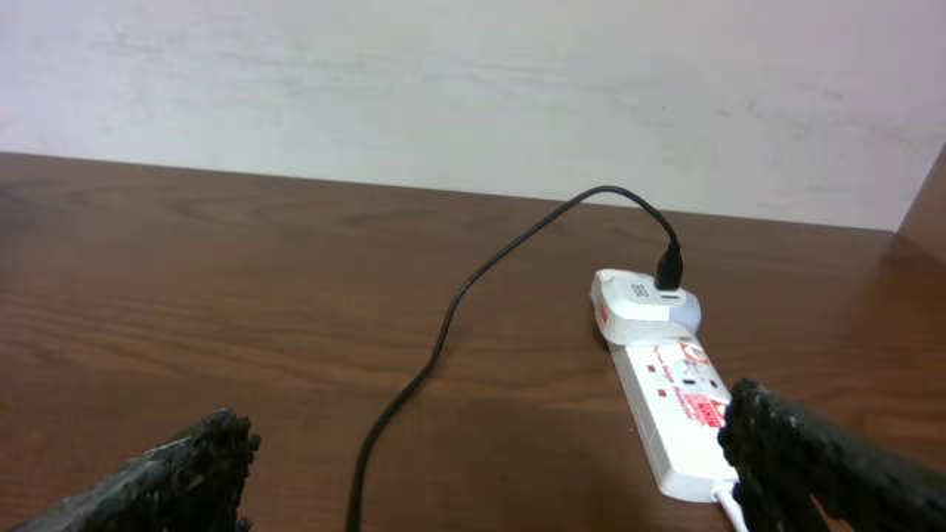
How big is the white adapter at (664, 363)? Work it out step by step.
Physical span ≈ 15.8 cm
Edges: (633, 271), (711, 501)
Span in the image = sqrt((711 - 633)^2 + (501 - 271)^2) = 243 px
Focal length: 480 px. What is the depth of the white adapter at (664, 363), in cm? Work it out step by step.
Depth = focal length * physical span / span in the image = 480 * 15.8 / 243 = 31.2 cm
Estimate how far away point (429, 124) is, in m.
0.58
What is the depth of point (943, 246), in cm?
57.2
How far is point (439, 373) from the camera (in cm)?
34.1
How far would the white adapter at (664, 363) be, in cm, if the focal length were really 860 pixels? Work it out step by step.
Depth = focal length * physical span / span in the image = 860 * 15.8 / 243 = 55.9 cm
